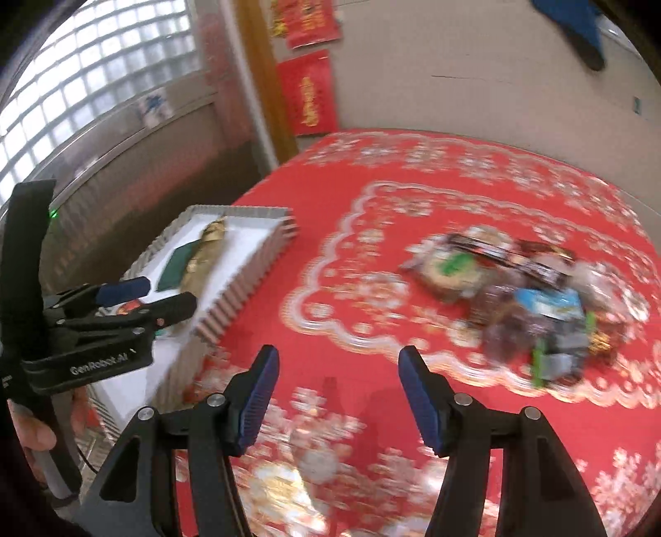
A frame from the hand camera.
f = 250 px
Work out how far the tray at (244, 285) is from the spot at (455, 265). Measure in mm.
210 mm
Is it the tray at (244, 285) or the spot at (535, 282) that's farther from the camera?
the tray at (244, 285)
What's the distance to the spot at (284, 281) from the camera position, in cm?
27.3 cm
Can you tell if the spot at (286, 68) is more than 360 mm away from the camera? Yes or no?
yes
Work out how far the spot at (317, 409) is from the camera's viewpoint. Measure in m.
0.179 m
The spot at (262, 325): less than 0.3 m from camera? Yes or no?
yes
